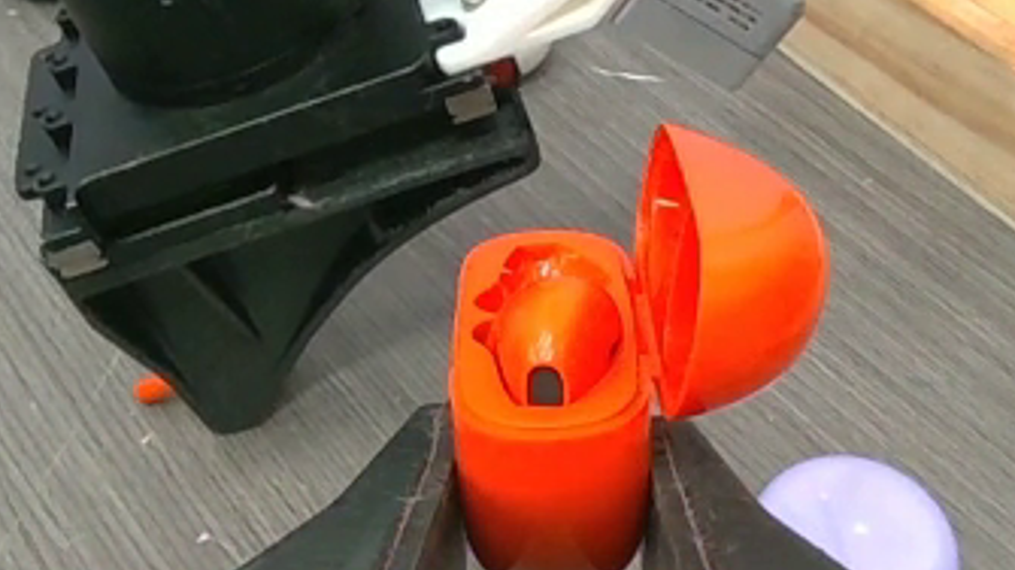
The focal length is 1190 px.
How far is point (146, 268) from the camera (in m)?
0.235
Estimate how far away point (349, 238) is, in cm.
25.9
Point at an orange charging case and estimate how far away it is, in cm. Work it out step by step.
Location: (577, 335)
Edges: (464, 511), (755, 157)
Size in the image = √((755 - 464)² + (511 - 157)²) = 458 px
Actual size ≈ 4.7 cm
Distance = focal length · actual size / size in the image = 1190 · 4.7 / 458 = 12.2 cm
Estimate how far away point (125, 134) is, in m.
0.222
